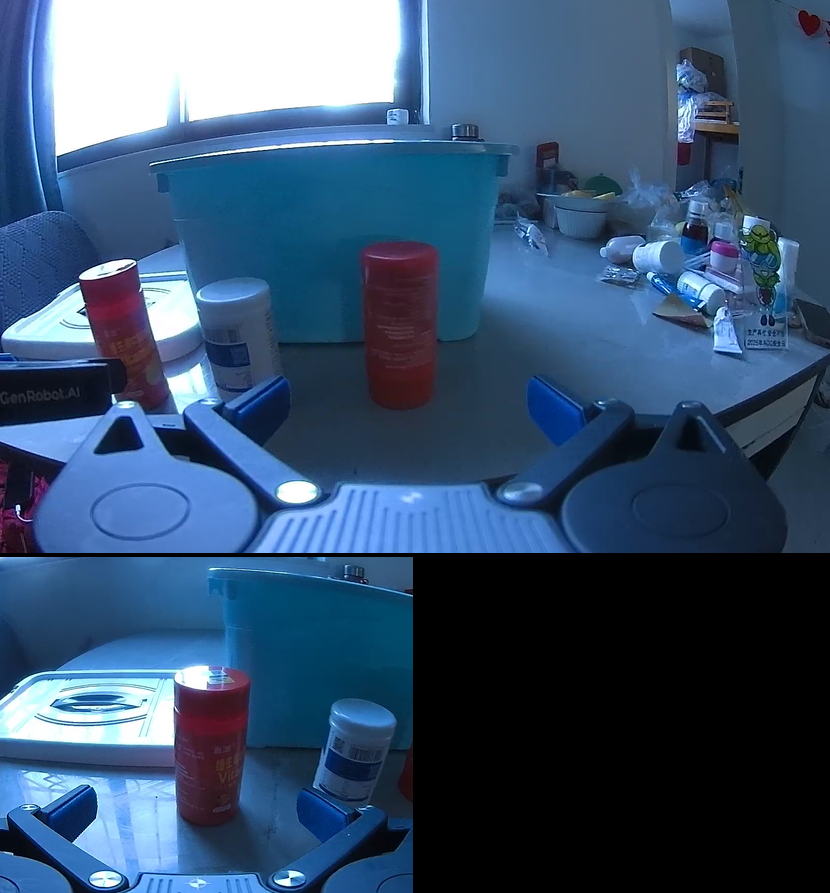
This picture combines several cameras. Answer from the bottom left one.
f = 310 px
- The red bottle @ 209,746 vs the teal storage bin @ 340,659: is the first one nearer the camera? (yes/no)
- yes
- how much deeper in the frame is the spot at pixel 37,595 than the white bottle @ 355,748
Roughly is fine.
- approximately 66 centimeters
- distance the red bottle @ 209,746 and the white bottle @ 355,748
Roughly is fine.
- approximately 9 centimeters
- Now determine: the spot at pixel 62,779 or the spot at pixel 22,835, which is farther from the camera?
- the spot at pixel 62,779
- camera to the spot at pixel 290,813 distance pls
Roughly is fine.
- approximately 24 centimeters
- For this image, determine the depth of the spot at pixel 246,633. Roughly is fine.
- approximately 26 centimeters
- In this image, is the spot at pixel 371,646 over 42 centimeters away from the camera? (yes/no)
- no
